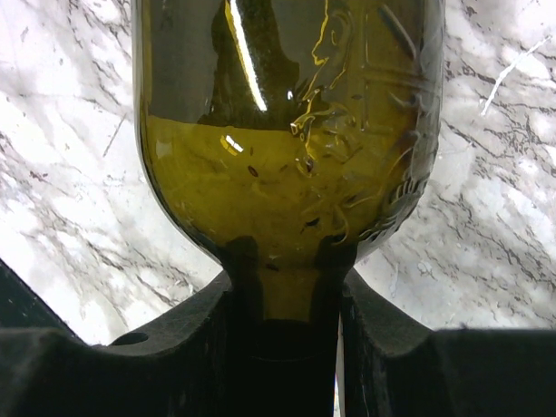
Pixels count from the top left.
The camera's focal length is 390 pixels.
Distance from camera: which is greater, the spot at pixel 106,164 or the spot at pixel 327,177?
The spot at pixel 106,164 sits farther back.

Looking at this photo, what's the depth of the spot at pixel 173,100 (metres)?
Depth: 0.089 m.

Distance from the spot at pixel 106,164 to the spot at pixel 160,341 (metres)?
They're about 0.207 m apart.

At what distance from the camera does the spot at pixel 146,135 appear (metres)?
I'd say 0.095 m.

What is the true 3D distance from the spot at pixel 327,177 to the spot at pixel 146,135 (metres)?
About 0.044 m apart.

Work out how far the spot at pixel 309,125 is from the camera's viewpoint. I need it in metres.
It's about 0.079 m away.

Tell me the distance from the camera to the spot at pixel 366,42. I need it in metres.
It's 0.074 m away.

